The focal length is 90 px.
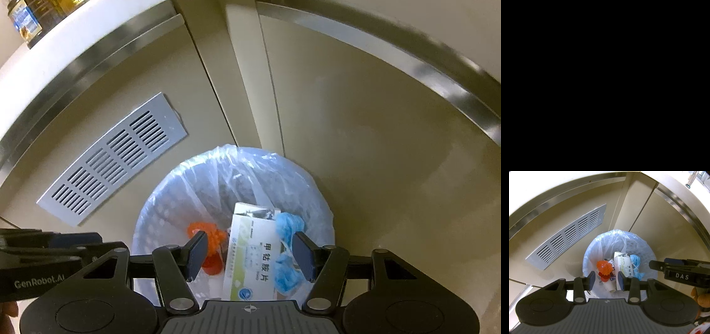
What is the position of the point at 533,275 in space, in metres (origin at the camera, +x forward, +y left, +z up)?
(0.172, 0.182, -0.062)

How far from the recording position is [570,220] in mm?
169

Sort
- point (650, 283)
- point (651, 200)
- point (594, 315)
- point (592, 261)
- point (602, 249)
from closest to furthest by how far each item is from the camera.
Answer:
point (594, 315), point (650, 283), point (651, 200), point (592, 261), point (602, 249)

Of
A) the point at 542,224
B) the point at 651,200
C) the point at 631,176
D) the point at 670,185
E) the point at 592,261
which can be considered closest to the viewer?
the point at 542,224

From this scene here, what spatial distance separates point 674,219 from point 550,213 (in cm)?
29.8

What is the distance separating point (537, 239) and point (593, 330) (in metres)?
0.159

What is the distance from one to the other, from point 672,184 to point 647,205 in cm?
11.5

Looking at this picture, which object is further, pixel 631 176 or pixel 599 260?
pixel 599 260

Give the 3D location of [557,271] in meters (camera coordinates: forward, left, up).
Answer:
(0.270, 0.160, -0.068)

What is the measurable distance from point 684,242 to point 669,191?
161mm

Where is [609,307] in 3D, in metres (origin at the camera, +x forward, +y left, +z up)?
(0.053, -0.002, -0.037)

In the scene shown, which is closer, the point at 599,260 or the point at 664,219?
the point at 664,219

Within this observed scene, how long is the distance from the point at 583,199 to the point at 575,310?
6.74 inches

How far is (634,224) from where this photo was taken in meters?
0.338

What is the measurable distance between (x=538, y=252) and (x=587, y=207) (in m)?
0.138

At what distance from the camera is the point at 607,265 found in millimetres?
329

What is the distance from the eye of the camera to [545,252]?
169mm

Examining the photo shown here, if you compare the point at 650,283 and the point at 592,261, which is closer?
the point at 650,283

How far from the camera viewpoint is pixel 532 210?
85 millimetres

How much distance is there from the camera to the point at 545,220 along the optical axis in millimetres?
120

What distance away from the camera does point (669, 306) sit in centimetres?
4.4

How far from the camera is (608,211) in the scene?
0.881 feet

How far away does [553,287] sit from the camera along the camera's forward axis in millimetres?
78
